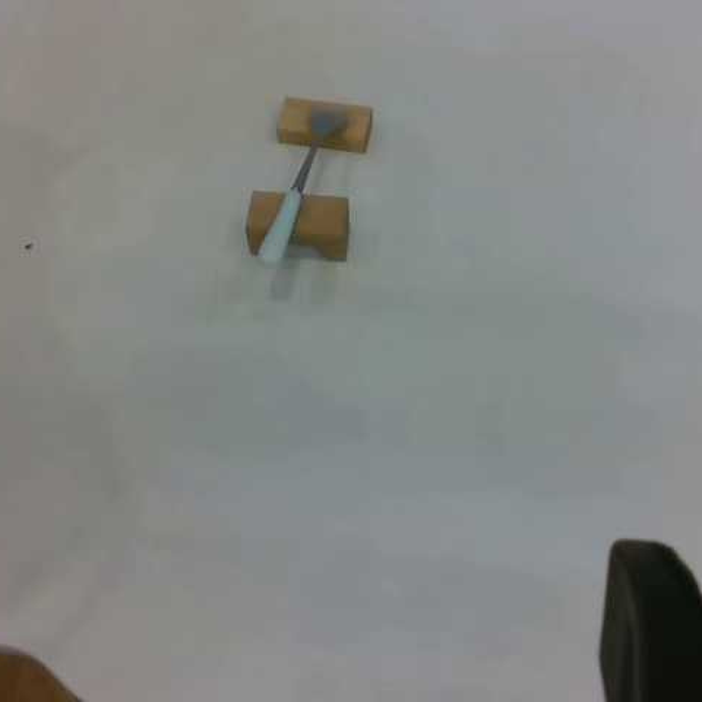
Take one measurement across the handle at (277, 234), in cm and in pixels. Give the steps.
Actual size ≈ 4.7 cm
Endpoints: (267, 264), (293, 191)
Apparent size = √((293 − 267)² + (264 − 191)²) = 77 px
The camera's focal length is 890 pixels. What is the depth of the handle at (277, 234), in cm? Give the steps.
Distance = focal length × actual size ÷ apparent size = 890 × 4.7 ÷ 77 = 54.3 cm
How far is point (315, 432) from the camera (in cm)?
49.3
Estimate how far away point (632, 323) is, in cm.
53.3
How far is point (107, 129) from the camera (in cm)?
58.7
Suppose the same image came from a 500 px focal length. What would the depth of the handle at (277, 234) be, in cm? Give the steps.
Distance = focal length × actual size ÷ apparent size = 500 × 4.7 ÷ 77 = 30.5 cm
